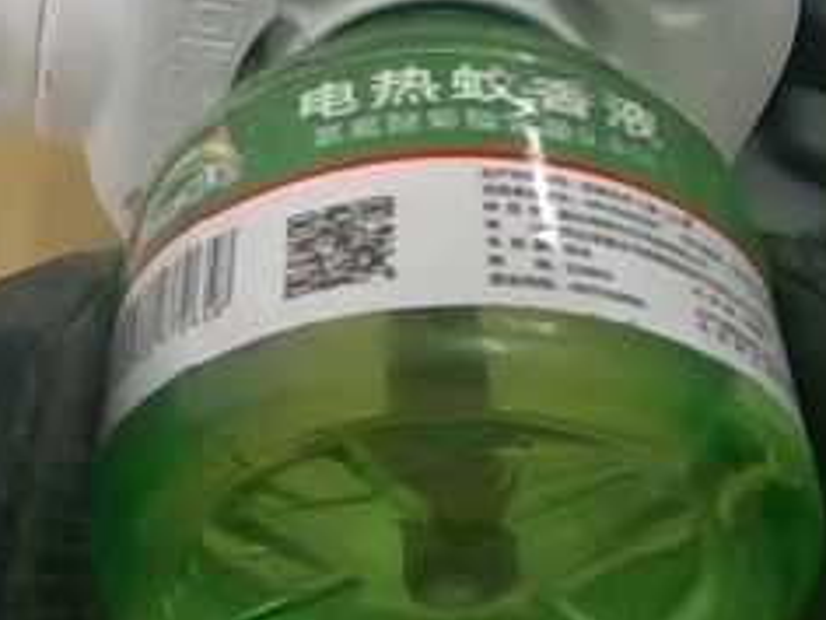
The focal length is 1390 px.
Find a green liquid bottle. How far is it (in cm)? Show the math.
Location: (460, 464)
Edge pixels: (113, 374), (785, 374)
Apparent span = 785 − 113 = 672 px
Actual span ≈ 3.7 cm
Distance = focal length × actual span ÷ apparent span = 1390 × 3.7 ÷ 672 = 7.7 cm
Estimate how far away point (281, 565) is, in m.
0.079
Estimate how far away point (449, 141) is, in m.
0.076
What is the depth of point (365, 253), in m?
0.072
